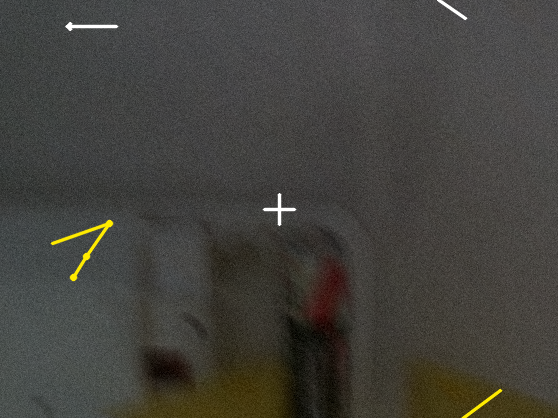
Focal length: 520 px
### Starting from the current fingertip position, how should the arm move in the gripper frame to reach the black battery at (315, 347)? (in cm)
Left 0.6 cm, then up 1.3 cm, then back 0.4 cm

